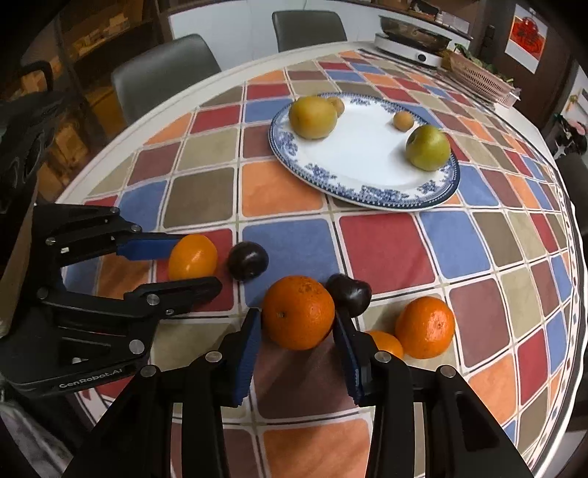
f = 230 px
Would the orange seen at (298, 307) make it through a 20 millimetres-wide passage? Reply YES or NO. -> NO
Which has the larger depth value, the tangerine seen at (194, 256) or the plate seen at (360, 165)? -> The more distant is the plate.
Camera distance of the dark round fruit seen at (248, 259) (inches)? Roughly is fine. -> Close to 6 inches.
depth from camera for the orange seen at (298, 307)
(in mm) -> 100 millimetres from the camera.
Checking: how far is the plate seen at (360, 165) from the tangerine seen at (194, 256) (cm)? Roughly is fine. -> 17 centimetres or so.
